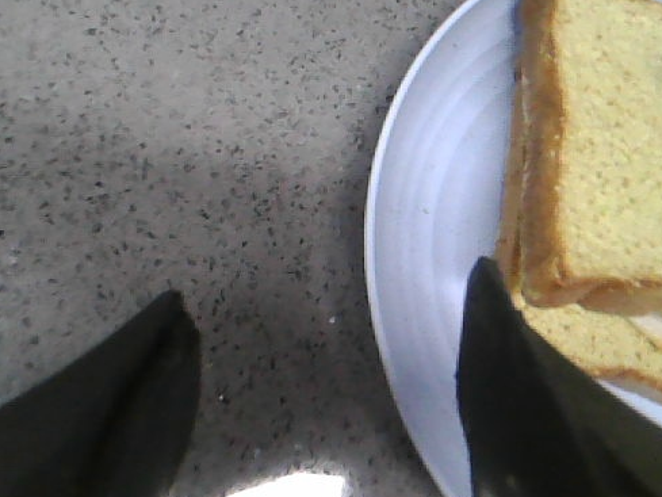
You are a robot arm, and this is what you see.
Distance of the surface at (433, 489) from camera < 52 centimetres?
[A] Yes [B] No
A
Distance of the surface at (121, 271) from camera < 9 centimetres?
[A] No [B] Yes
A
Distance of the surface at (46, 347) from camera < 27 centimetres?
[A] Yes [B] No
A
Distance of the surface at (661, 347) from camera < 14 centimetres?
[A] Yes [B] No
B
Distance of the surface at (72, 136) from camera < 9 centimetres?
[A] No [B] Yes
A
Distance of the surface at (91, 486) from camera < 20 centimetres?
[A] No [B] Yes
B
